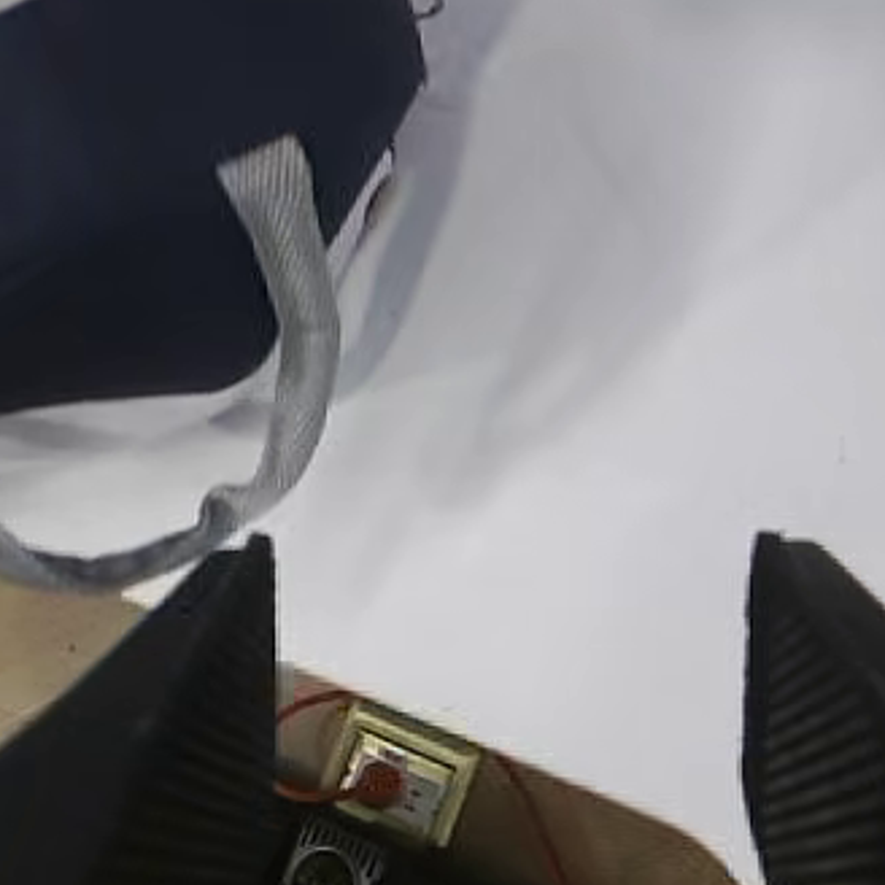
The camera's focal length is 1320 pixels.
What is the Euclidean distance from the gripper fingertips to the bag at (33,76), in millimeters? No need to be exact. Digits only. 200
